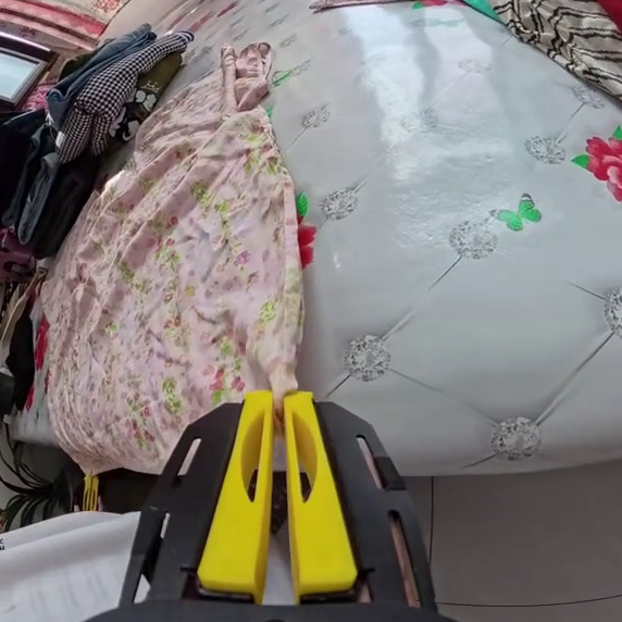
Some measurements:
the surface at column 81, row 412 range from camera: 0.431 meters
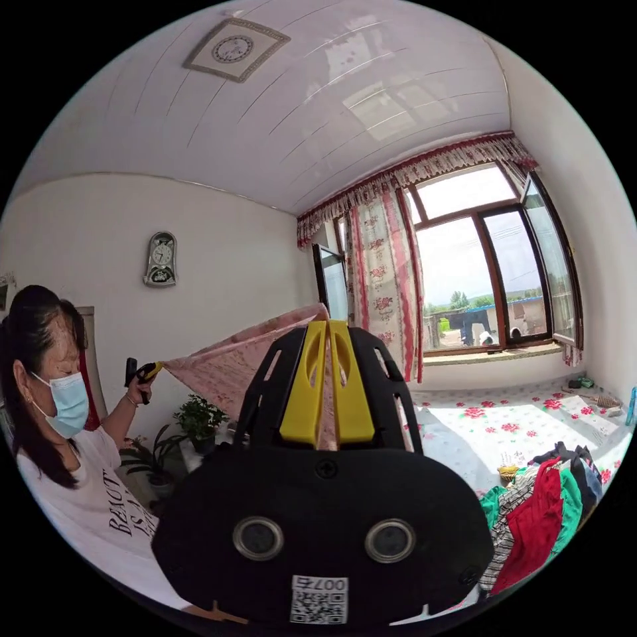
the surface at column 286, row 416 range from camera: 0.065 meters
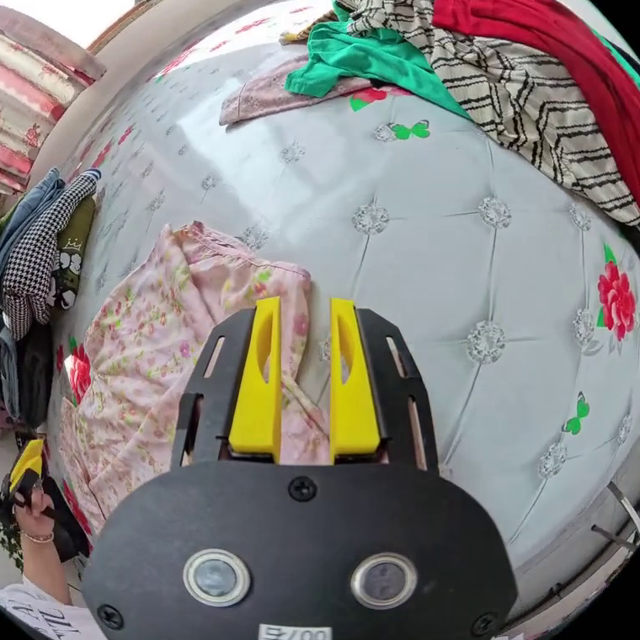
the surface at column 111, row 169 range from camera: 0.422 meters
